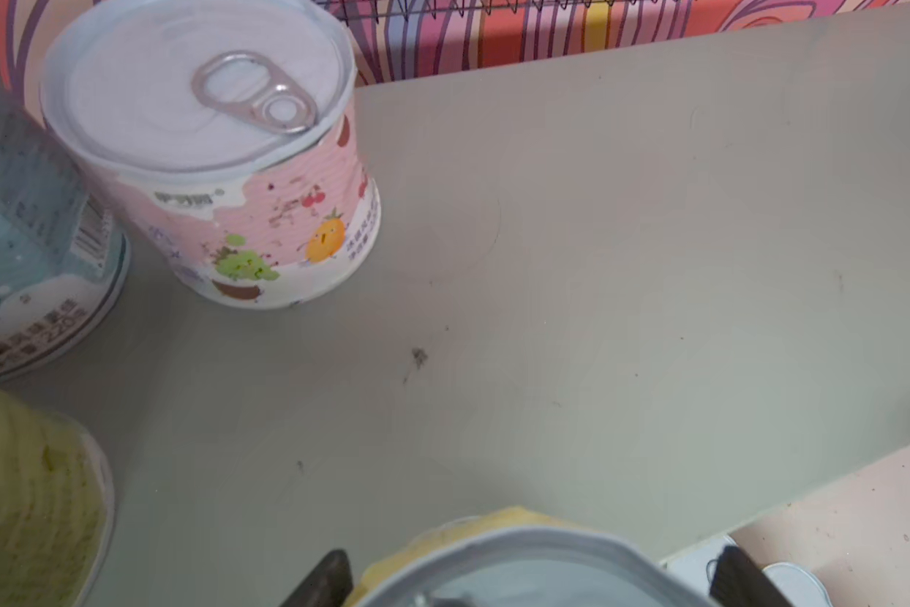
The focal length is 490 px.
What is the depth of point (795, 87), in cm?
26.0
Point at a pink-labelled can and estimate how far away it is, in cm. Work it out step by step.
Position in the image: (198, 80)
Opposite edges: (128, 220), (346, 31)
Size in the image = √((346 − 128)² + (220 − 31)²) = 289 px
Physical size ≈ 7.7 cm
Distance = focal length × physical size / size in the image = 490 × 7.7 / 289 = 13.1 cm
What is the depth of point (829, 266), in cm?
20.7
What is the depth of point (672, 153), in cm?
22.7
